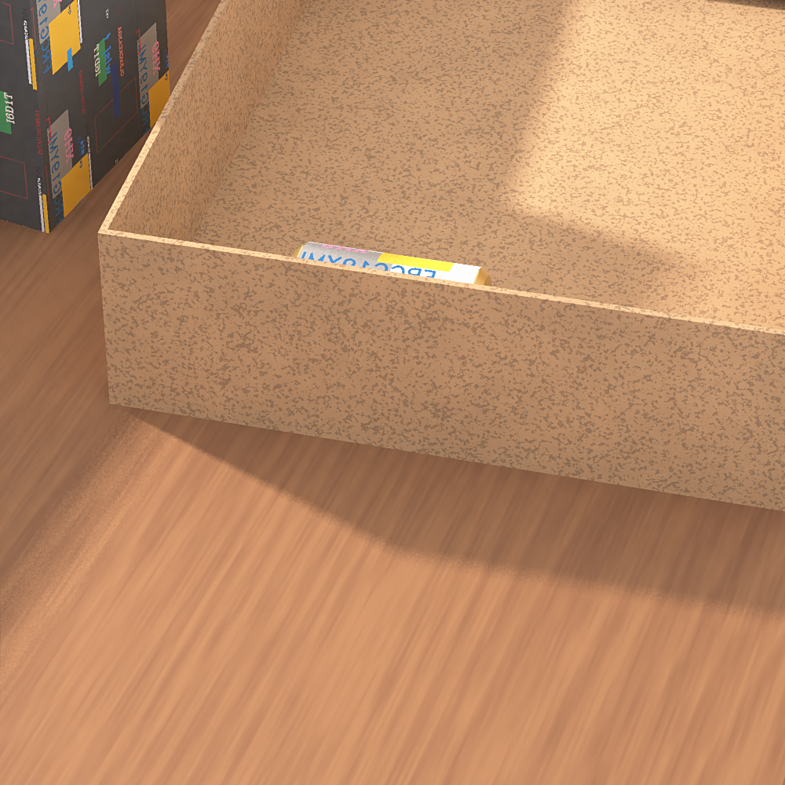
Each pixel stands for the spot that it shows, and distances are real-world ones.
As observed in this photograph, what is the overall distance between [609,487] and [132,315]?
27.9 centimetres

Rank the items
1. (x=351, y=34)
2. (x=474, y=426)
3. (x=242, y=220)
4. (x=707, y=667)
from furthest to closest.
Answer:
(x=351, y=34), (x=242, y=220), (x=474, y=426), (x=707, y=667)

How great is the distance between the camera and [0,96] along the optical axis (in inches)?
60.00

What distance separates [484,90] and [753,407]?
1.406 feet

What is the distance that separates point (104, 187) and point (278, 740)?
0.485 meters

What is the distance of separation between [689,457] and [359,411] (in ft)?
0.601

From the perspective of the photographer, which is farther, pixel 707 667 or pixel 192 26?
pixel 192 26

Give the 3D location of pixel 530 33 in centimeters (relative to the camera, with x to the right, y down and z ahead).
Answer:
(9.5, -24.7, 175.9)

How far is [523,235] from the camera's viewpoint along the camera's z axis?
1578 mm

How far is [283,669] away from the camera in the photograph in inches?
50.95

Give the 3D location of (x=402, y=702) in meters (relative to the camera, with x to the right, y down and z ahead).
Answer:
(0.005, 0.155, 1.278)

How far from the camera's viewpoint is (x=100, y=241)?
137.9cm

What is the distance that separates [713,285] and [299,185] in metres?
0.271

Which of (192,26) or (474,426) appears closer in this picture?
(474,426)

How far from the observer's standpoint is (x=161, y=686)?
128.3 cm

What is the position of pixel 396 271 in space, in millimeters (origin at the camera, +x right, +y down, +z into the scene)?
(2, -68, 1425)

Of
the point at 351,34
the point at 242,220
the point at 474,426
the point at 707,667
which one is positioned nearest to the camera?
the point at 707,667

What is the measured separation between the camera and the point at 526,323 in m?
1.350

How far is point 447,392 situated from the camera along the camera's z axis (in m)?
1.392

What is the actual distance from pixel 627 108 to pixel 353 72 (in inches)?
7.31

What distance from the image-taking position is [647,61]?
1734mm

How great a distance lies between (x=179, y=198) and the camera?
1519 mm
